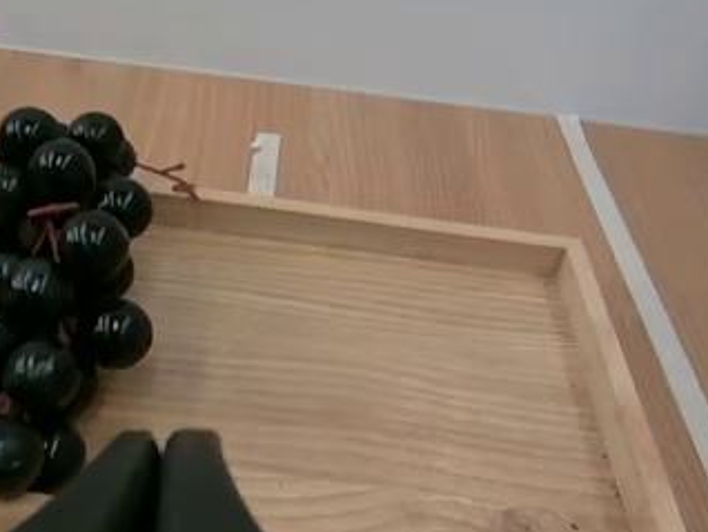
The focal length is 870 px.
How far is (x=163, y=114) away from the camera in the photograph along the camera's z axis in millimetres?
431

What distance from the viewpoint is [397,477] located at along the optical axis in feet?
0.878

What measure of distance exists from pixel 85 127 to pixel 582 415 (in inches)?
7.82

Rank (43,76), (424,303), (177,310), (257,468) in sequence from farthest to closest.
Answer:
(43,76) → (424,303) → (177,310) → (257,468)

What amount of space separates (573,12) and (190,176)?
0.718 feet

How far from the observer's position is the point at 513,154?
17.85 inches

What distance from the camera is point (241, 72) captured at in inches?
18.67

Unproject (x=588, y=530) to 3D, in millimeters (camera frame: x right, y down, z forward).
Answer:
(68, 78, 265)

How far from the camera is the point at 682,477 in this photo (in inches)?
11.82

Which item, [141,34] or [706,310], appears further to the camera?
[141,34]

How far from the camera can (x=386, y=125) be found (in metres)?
0.457

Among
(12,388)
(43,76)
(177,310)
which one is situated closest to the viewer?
(12,388)

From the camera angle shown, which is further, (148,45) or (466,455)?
(148,45)

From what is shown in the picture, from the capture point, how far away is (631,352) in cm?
34.5

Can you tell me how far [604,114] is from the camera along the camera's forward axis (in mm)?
495

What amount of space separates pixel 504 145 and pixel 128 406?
263 mm

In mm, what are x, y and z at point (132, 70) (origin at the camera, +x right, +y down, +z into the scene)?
(-122, -108, 465)

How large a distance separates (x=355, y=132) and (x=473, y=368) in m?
0.177

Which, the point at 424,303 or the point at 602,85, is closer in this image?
the point at 424,303

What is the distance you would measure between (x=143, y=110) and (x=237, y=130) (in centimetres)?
5.0

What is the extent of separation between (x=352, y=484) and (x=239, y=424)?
40 mm

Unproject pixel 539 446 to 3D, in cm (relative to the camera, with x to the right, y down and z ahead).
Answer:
(5.9, 5.8, 28.8)

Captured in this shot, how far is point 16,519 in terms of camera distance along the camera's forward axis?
0.217 m
